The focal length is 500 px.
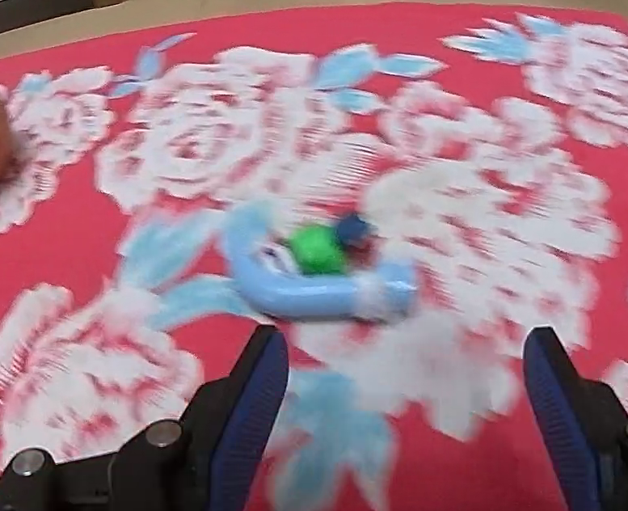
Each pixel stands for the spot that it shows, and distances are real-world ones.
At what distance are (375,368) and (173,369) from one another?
0.245 ft

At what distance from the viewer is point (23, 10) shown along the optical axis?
1389 mm

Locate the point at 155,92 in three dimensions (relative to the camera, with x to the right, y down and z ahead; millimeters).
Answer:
(-96, -91, 270)

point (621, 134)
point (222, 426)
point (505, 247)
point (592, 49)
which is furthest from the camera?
point (592, 49)

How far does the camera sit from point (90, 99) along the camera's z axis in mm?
273

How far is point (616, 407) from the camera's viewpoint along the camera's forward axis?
0.259ft

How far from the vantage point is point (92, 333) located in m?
0.189

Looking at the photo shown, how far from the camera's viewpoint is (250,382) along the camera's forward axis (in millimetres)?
101

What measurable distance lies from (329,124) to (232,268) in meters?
0.096

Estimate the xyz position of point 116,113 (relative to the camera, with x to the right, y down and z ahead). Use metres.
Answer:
(-0.116, -0.077, 0.262)

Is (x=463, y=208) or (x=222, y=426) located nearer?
(x=222, y=426)

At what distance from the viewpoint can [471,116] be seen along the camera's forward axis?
0.792 ft

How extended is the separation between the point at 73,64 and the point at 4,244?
14.8cm

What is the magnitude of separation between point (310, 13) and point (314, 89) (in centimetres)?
8.4

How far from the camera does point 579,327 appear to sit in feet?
0.568

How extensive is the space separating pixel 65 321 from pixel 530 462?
0.187m

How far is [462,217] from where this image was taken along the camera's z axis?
0.206 m

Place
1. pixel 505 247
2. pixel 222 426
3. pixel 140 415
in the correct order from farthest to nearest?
pixel 505 247 → pixel 140 415 → pixel 222 426

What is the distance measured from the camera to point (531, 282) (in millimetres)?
186

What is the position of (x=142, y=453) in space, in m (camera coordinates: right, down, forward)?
(-0.031, 0.034, 0.077)

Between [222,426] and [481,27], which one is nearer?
[222,426]

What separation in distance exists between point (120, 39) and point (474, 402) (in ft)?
1.037

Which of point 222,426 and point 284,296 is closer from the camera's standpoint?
point 222,426
